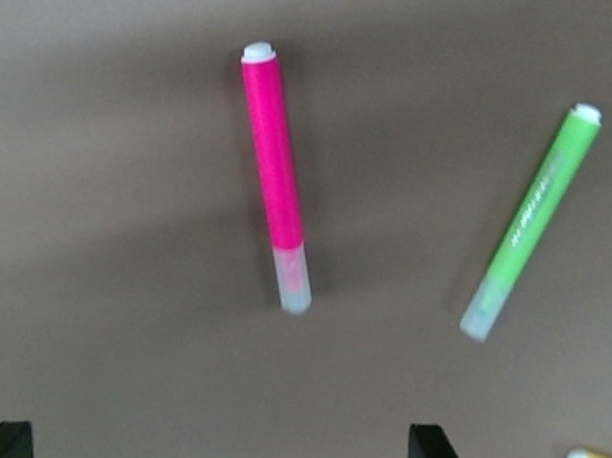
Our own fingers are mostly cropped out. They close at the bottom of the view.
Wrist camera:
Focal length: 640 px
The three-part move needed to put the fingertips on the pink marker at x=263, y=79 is 1.0 centimeters to the right, 10.3 centimeters up and 12.2 centimeters forward.
